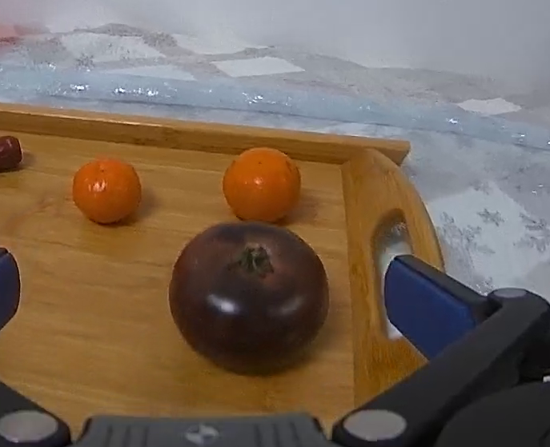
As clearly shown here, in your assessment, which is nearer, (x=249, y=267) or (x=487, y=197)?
(x=249, y=267)

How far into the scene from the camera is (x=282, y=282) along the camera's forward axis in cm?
23.0

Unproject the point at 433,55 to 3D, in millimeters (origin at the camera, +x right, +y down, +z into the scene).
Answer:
(186, -187, 650)

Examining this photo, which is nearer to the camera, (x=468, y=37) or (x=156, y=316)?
(x=156, y=316)

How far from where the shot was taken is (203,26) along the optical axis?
0.656 meters

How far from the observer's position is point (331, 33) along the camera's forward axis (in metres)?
0.647

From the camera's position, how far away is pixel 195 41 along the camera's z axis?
64.2 cm

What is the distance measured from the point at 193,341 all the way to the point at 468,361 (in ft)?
0.571

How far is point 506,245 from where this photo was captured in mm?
345

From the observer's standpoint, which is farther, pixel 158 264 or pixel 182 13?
pixel 182 13

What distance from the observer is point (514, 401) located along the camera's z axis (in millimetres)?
66

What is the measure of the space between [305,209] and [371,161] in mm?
53

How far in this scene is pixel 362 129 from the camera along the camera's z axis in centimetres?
45.5

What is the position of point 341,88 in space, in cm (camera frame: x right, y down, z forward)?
(6.1, -12.0, 52.3)

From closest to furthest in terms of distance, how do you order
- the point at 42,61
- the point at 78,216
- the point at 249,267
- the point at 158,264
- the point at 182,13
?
the point at 249,267, the point at 158,264, the point at 78,216, the point at 42,61, the point at 182,13

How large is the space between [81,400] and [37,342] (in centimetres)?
3.7

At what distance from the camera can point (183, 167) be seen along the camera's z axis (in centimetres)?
36.3

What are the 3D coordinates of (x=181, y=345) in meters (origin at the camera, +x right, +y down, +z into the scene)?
(-0.039, 0.054, 0.254)

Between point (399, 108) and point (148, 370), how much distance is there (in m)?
0.323

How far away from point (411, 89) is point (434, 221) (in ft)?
0.768

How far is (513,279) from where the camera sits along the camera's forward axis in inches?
12.62

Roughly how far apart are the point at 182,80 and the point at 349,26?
0.243m

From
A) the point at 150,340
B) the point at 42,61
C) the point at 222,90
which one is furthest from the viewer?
the point at 42,61
